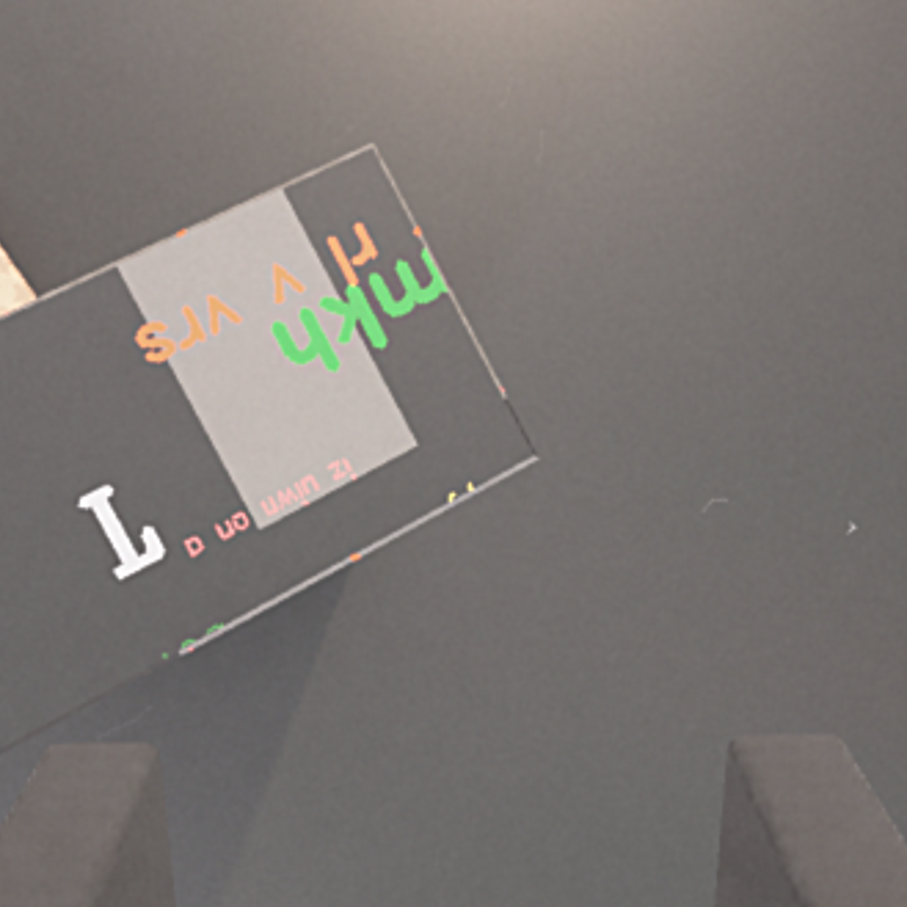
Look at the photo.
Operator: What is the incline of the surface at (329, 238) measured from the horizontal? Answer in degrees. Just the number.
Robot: 0
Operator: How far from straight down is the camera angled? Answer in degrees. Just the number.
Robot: 14
